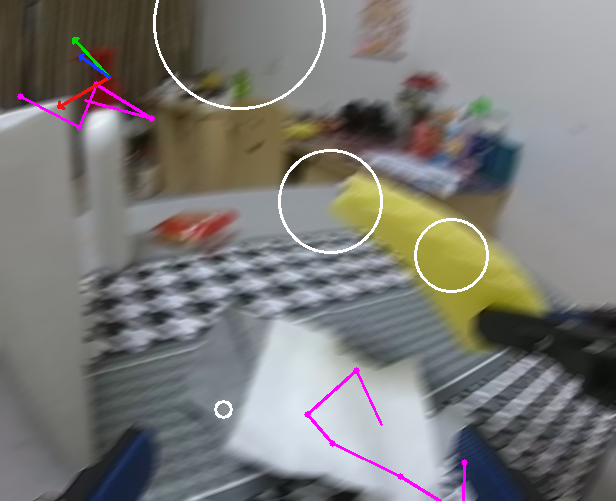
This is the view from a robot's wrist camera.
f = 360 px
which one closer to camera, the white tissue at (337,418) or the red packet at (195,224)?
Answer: the white tissue
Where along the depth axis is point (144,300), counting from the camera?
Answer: 0.270 meters
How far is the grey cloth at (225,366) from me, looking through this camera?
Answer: 0.193 meters
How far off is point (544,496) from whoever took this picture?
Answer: 0.057 meters
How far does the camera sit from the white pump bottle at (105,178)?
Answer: 0.260 meters
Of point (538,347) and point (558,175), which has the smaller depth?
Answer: point (538,347)
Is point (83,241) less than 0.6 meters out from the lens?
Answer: yes
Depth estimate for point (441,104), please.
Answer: 1.211 meters
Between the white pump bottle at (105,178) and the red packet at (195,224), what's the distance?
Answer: 0.112 meters
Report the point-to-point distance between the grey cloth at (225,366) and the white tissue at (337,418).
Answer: 0.077 meters
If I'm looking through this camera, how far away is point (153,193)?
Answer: 2.606 meters
